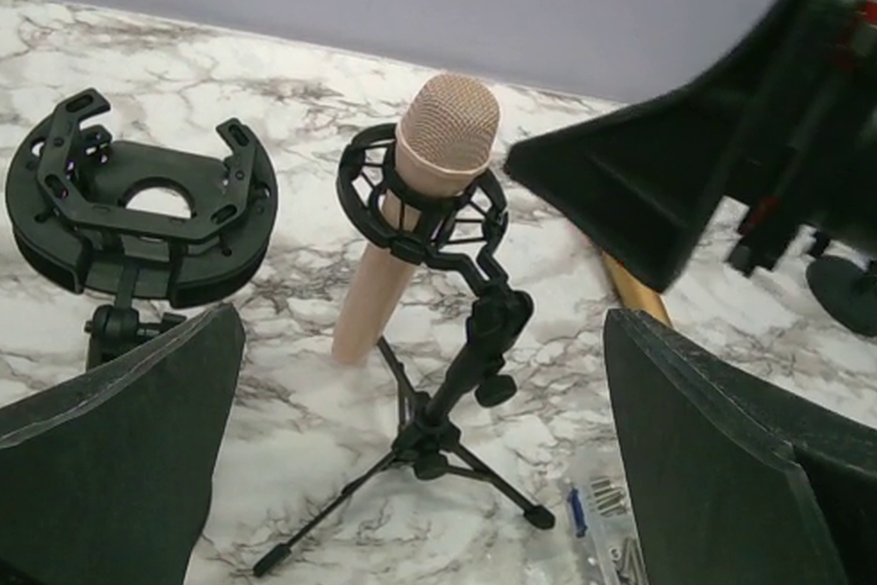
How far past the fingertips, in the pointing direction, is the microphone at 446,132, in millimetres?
About 168 millimetres.
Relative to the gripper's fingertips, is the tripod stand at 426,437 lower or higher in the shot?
Lower.
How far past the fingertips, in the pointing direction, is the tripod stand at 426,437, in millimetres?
About 99 millimetres.
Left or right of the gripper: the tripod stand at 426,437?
Left.
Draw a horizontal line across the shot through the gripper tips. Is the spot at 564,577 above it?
No.
